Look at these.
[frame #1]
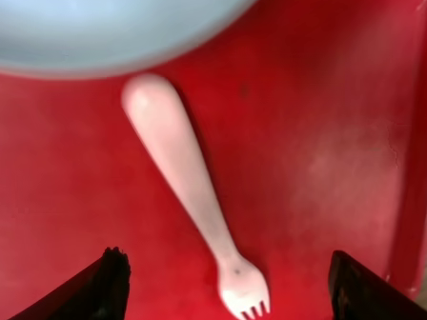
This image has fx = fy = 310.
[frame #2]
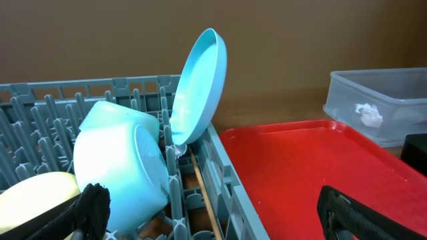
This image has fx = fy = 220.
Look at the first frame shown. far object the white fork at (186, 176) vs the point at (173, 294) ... the point at (173, 294)
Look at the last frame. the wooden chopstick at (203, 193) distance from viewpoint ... 11.5 inches
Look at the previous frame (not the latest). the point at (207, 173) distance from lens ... 5.8 inches
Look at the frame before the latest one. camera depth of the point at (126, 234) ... 5.9 inches
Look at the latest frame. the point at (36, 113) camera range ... 13.9 inches
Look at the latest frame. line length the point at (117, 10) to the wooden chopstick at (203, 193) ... 17.7 inches
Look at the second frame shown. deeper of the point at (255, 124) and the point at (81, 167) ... the point at (255, 124)
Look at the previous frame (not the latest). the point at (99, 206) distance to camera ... 5.6 inches
